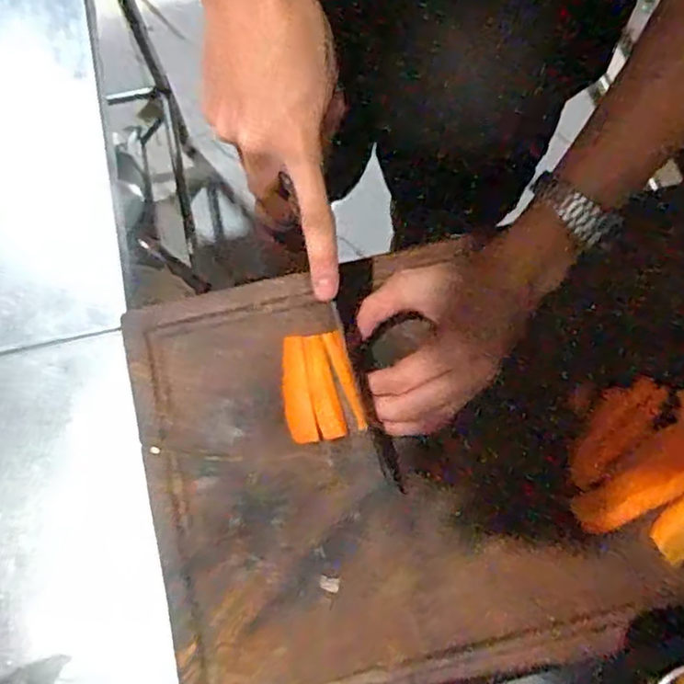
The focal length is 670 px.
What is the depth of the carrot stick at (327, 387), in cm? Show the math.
Edges: (309, 336), (335, 439)
Actual size: about 7.6 cm
Apparent size = sqrt((335 - 309)^2 + (439 - 336)^2) = 106 px
Distance = focal length * actual size / apparent size = 670 * 7.6 / 106 = 48.0 cm
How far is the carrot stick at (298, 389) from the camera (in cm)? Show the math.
Edges: (287, 336), (306, 444)
Actual size: about 7.7 cm
Apparent size = sqrt((306 - 287)^2 + (444 - 336)^2) = 110 px
Distance = focal length * actual size / apparent size = 670 * 7.7 / 110 = 46.9 cm
